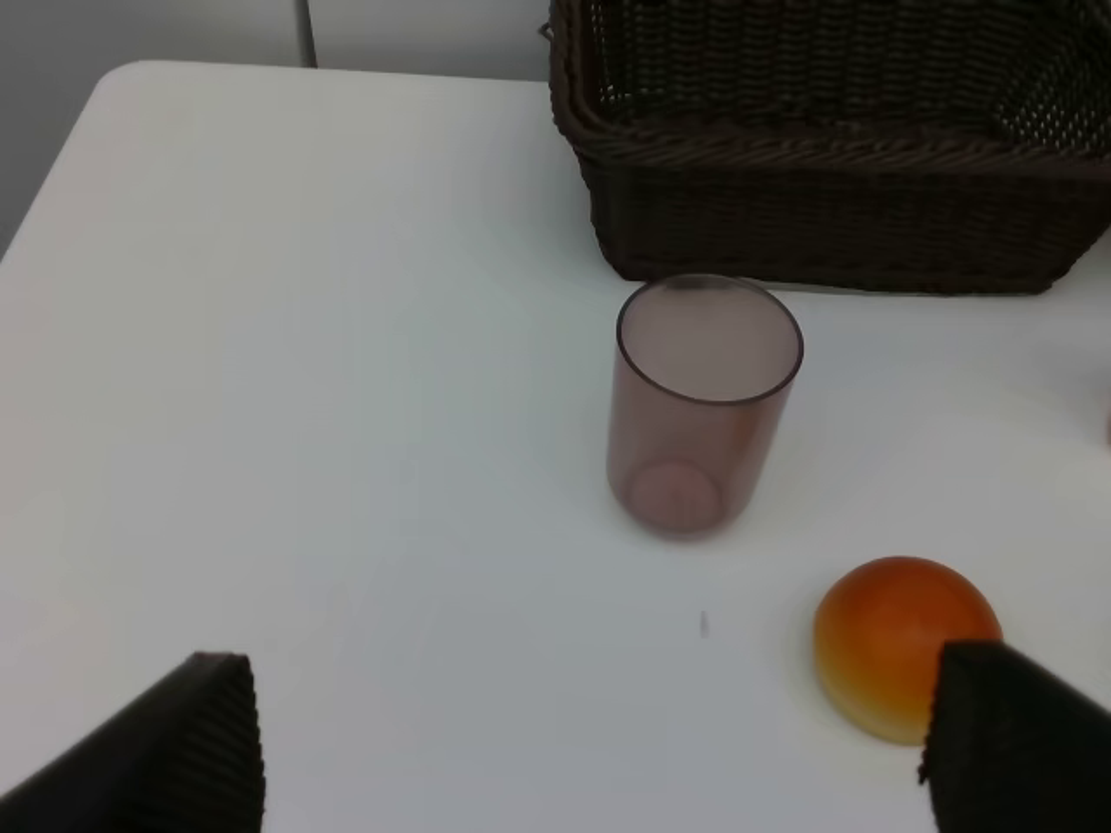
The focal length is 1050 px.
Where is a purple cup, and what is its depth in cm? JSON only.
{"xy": [703, 408], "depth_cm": 37.9}
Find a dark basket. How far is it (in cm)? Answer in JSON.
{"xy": [816, 209], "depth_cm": 49.8}
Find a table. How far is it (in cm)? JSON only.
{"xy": [315, 436], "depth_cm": 48.7}
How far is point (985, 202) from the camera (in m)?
0.491
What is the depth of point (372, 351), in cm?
52.3
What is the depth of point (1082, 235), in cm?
51.5
